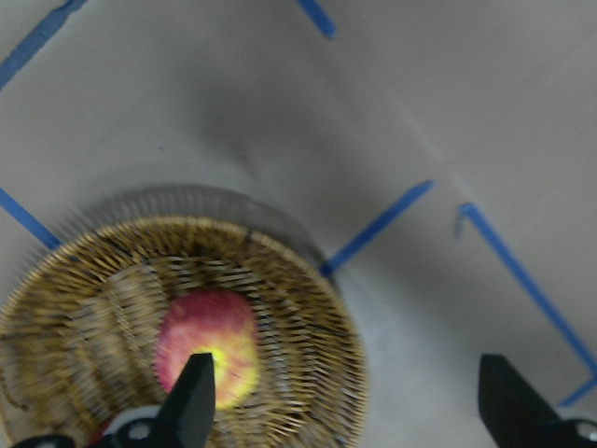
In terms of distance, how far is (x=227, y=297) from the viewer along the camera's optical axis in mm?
300

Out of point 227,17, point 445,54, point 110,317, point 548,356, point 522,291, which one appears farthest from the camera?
point 548,356

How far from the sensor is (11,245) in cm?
30.5

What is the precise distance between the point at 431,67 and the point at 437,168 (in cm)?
7.2

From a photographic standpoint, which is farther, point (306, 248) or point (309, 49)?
point (306, 248)

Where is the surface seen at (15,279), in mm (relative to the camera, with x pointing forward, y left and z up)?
(313, 211, -40)

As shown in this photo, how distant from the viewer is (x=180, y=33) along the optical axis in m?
0.276

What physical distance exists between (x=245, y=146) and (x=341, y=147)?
0.222ft

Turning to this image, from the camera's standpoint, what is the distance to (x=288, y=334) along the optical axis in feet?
1.105

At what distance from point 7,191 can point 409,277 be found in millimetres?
298

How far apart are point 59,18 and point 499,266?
14.21 inches

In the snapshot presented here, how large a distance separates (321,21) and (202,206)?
14.9 cm

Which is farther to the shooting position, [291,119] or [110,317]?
[110,317]

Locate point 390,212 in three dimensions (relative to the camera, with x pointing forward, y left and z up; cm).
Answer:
(33.1, -6.3, 0.9)

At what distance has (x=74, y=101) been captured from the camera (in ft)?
0.921

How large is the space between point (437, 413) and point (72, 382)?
31.0cm

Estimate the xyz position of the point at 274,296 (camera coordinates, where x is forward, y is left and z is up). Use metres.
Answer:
(0.326, 0.024, -0.054)

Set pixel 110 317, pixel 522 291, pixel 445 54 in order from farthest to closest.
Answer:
1. pixel 522 291
2. pixel 110 317
3. pixel 445 54

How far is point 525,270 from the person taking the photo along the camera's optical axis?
362 mm

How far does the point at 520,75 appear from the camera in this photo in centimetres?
30.9

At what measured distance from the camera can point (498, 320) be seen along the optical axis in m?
0.374

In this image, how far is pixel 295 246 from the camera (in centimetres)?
33.1

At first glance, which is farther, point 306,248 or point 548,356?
point 548,356
